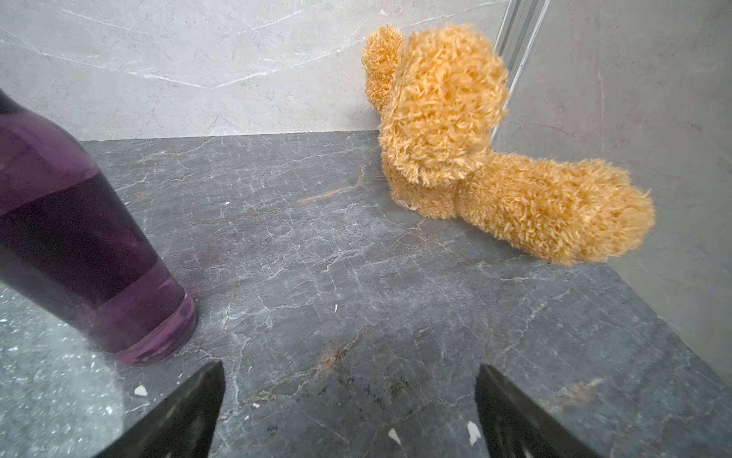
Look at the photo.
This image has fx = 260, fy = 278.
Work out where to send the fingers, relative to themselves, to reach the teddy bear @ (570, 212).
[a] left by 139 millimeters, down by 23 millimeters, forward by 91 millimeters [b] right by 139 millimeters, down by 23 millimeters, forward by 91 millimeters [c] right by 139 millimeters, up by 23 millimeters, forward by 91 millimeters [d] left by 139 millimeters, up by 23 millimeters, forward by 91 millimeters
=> [c] right by 139 millimeters, up by 23 millimeters, forward by 91 millimeters
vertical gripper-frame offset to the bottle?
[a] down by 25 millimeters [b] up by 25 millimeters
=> [b] up by 25 millimeters
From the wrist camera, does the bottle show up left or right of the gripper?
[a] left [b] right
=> [a] left
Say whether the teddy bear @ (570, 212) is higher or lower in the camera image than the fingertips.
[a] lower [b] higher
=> [b] higher
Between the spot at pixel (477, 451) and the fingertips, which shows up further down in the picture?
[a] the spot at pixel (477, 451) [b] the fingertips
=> [a] the spot at pixel (477, 451)
